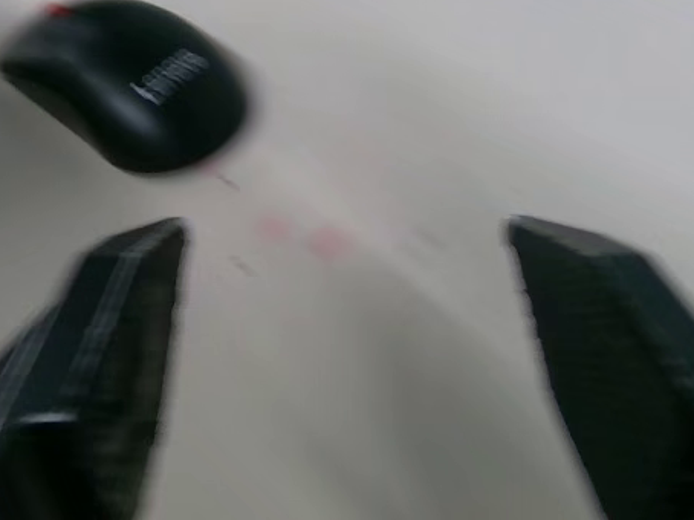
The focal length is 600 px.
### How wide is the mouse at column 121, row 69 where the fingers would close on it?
6.1 cm

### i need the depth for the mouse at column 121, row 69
21.3 cm

